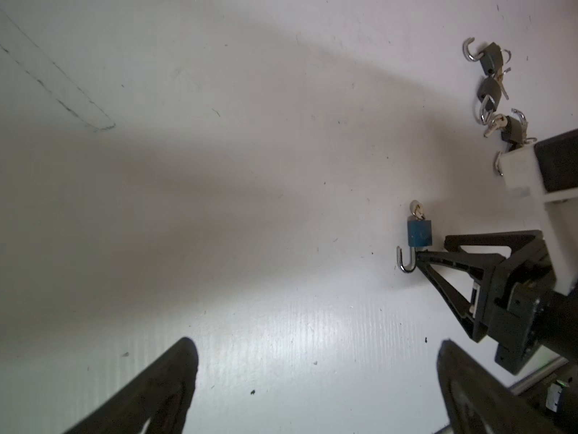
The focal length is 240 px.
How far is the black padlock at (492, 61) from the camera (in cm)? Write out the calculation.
True size ≈ 3.2 cm
Endpoints: (486, 47), (497, 70)
Size in the image = sqrt((497 - 486)^2 + (70 - 47)^2) = 25 px
Depth = focal length * true size / size in the image = 240 * 3.2 / 25 = 30.7 cm
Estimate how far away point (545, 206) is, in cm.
15.2
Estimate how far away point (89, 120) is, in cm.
13.5
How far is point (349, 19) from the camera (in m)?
0.22
